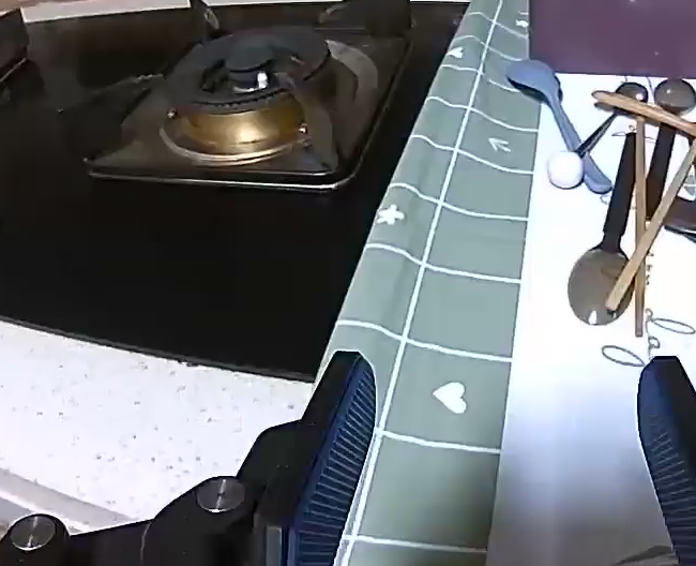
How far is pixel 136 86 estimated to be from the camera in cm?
51.8

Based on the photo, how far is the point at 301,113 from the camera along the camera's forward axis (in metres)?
0.434

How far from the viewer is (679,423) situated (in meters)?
0.087

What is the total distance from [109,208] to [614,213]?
0.310 meters

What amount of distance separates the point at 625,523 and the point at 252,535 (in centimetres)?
18.8

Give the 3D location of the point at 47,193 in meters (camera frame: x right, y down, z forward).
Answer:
(-0.218, -0.055, 0.435)

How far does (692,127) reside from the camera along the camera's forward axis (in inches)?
14.69

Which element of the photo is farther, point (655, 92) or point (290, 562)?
point (655, 92)

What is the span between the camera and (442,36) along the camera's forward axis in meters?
0.507

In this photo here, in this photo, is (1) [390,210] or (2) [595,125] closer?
(1) [390,210]

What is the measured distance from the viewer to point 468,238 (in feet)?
1.119

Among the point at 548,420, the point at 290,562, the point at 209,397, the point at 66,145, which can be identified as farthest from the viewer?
the point at 66,145

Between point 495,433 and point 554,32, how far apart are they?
31.2 cm

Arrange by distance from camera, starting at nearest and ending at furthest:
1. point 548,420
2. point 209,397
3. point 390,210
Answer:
point 548,420 < point 209,397 < point 390,210

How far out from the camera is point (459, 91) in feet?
1.403

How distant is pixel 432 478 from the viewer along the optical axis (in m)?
0.249

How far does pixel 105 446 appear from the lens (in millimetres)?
287

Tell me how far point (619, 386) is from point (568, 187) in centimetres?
14.1

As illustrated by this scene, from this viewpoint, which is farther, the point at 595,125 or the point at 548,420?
the point at 595,125

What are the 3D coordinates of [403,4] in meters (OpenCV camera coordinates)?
(0.037, -0.216, 0.483)

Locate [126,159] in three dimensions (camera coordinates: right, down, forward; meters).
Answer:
(-0.155, -0.079, 0.433)

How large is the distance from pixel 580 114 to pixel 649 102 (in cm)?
5.5

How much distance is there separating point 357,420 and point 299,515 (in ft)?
0.100
